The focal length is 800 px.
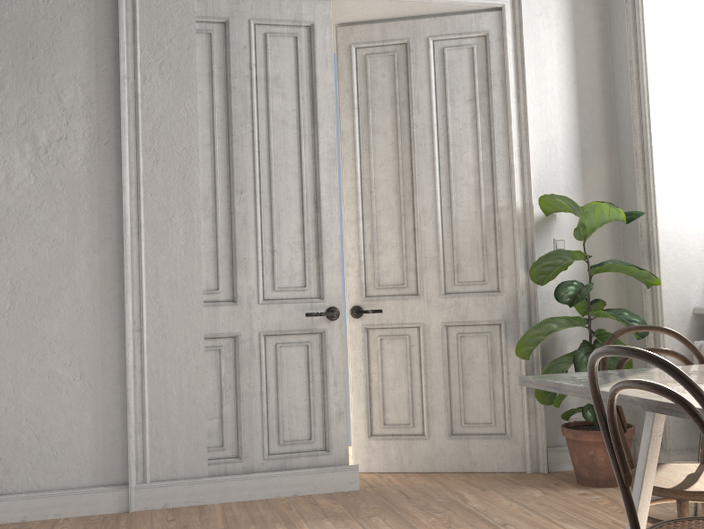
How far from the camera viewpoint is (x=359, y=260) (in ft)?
16.3

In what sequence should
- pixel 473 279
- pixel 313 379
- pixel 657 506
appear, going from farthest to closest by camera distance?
pixel 473 279, pixel 313 379, pixel 657 506

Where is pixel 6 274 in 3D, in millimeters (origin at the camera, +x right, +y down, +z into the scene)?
(-1793, 51, 4114)

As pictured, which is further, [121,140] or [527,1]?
[527,1]

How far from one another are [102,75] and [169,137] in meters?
0.48

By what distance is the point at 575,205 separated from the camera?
4547 millimetres

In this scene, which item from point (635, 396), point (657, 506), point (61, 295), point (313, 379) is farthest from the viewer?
point (313, 379)

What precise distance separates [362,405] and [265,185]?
149cm

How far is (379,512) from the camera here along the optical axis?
3964 millimetres

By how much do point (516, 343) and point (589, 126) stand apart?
56.5 inches

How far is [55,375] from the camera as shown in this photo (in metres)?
4.14

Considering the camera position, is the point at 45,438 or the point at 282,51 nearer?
the point at 45,438

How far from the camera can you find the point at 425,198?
4907mm

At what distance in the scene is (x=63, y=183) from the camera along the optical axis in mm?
4205

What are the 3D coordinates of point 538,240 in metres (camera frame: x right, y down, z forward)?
(1.13, -0.15, 4.83)

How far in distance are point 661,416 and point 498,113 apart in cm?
301

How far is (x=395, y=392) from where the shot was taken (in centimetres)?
491

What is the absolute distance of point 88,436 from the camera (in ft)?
13.7

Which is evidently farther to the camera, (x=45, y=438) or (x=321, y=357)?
(x=321, y=357)

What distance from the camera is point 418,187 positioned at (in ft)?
16.1

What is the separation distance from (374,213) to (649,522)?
2842 millimetres

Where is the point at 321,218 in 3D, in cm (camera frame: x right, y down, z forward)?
(-17, -26, 454)

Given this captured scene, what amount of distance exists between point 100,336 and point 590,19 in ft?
11.5
